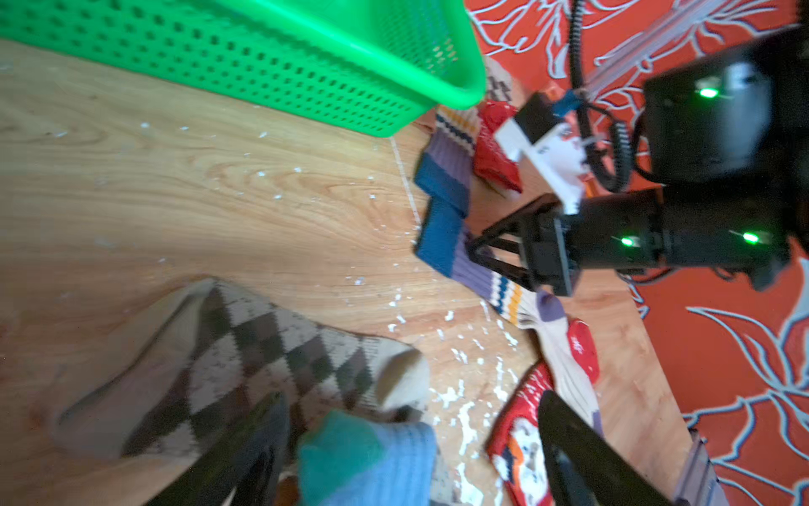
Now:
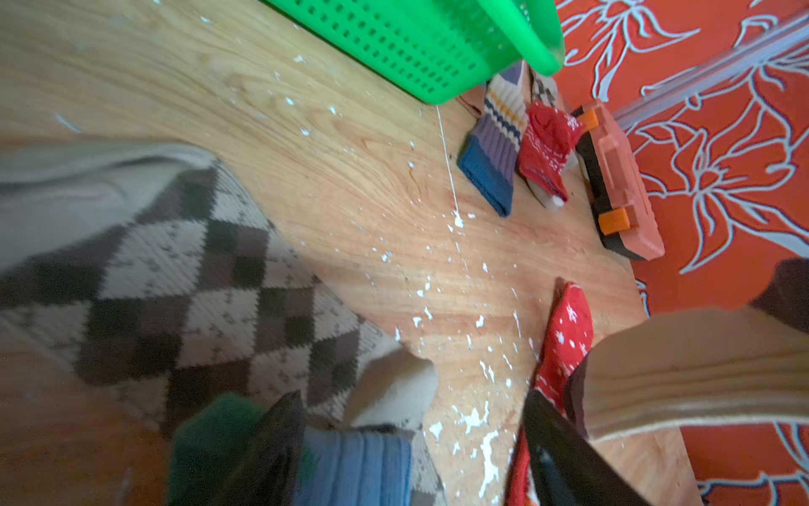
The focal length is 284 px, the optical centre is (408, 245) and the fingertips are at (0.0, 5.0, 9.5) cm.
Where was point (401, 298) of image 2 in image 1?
[376, 312]
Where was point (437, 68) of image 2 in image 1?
[380, 115]
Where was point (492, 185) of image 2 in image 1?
[449, 194]
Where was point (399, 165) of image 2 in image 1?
[361, 200]
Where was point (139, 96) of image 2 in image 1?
[148, 207]
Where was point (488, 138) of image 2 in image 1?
[441, 151]
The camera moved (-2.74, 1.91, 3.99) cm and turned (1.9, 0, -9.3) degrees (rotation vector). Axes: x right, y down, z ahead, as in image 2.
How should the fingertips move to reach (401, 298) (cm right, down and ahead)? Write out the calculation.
Match in image 1: (376, 312)
Lens distortion: small
Without the rotation = (376, 312) rotated by (-1.9, 0, 9.3) degrees = (364, 316)
Disparity in x = 364 - 401 = -37 px
Pixels from centre = 364 - 408 = -44 px
Depth = (focal length · move right - pixels from centre · move ahead) / disparity = (284 · (-2.74) - (-44) · 3.99) / (-37) = (-778.16 - (-175.56)) / (-37) = -602.6 / (-37) = 16.3 cm
Right of the camera = (x - centre x) · depth / focal length = (401 - 408) · 16.3 / 284 = -0.4 cm
Down from the camera = (y - centre y) · depth / focal length = (298 - 245) · 16.3 / 284 = 3.0 cm
Offset = (right, down, depth) - fingertips = (-0.4, 3.0, 16.3) - (0.0, 5.0, 9.5) = (-0.4, -2.0, 6.8) cm
Between the fingers? no
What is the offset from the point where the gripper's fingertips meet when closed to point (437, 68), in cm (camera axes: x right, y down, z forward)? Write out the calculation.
Match in image 1: (380, 115)
Lens distortion: small
Without the rotation = (380, 115) rotated by (-1.9, 0, 9.3) degrees = (401, 123)
Disparity in y = 123 - 68 = 55 px
Pixels from centre = 123 - 245 = -122 px
Depth = (focal length · move down - pixels from centre · move ahead) / disparity = (284 · 1.91 - (-122) · 3.99) / 55 = (542.44 - (-486.78)) / 55 = 1029.22 / 55 = 18.7 cm
Right of the camera ≈ 1.9 cm
Down from the camera ≈ -10.9 cm
Offset = (right, down, depth) - fingertips = (1.9, -10.9, 18.7) - (0.0, 5.0, 9.5) = (1.9, -15.9, 9.2) cm
Between the fingers? no
